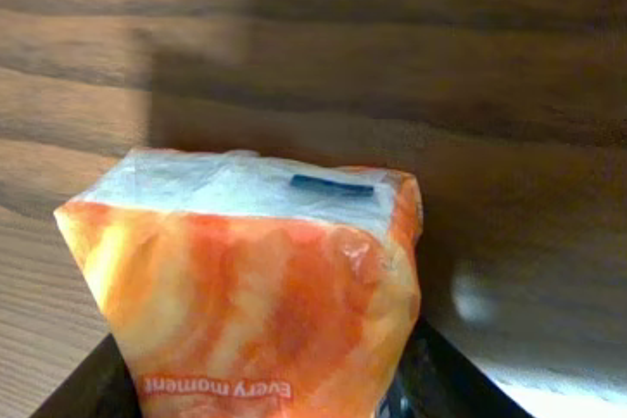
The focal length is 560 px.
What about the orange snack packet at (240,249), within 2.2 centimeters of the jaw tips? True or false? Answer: false
